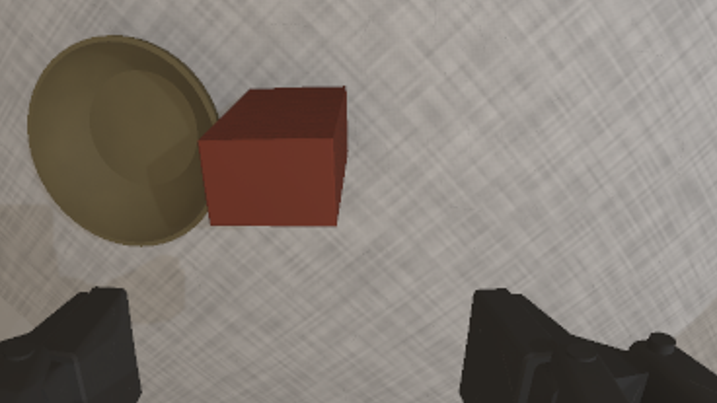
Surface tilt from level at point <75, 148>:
45 deg
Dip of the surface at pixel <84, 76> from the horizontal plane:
46 deg
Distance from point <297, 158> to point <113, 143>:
16 cm
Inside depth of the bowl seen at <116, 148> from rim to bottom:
3 cm
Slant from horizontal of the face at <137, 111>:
0 deg
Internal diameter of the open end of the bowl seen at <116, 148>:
12 cm
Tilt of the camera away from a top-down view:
26 deg
